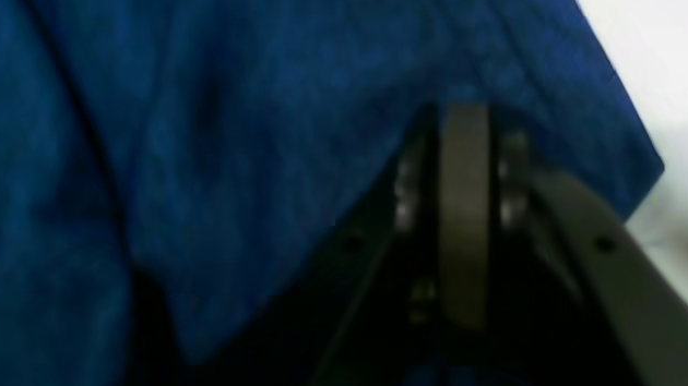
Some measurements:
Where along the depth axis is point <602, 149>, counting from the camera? 3.9 inches.
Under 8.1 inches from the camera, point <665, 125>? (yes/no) Yes.
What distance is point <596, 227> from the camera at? 3.1 inches.
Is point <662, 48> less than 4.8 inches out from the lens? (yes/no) Yes.
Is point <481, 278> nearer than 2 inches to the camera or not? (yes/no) No.
